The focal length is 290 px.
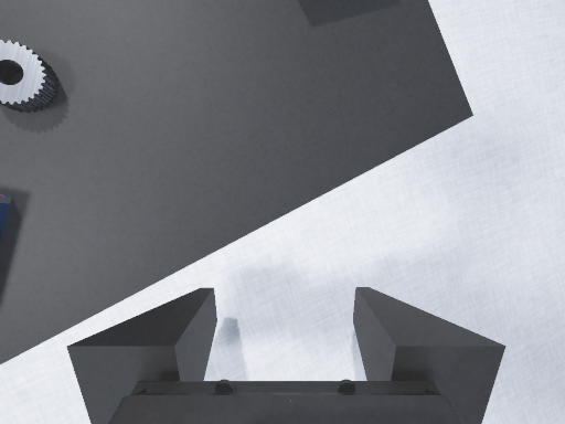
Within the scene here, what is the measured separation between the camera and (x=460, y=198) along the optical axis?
19.1 centimetres

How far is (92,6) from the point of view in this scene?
141 millimetres

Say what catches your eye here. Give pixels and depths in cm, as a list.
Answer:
- gear [33, 82]: 12.6 cm

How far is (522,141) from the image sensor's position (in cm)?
20.3

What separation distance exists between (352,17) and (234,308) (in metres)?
0.184

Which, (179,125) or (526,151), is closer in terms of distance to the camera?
(179,125)

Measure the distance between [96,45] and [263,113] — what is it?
8.7 centimetres

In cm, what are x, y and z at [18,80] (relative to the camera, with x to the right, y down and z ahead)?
(-12.4, -6.2, 13.4)

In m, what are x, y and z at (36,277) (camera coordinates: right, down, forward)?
(-0.117, 0.031, 0.137)

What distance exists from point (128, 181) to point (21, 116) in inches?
2.14

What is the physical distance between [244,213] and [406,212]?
103 millimetres

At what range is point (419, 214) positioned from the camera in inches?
7.26

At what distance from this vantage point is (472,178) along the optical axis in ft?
0.635

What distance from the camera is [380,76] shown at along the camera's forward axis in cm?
17.7

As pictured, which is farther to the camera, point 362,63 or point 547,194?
point 547,194

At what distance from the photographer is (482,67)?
194 millimetres

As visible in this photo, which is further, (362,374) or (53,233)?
(362,374)

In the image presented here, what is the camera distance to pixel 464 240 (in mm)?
192
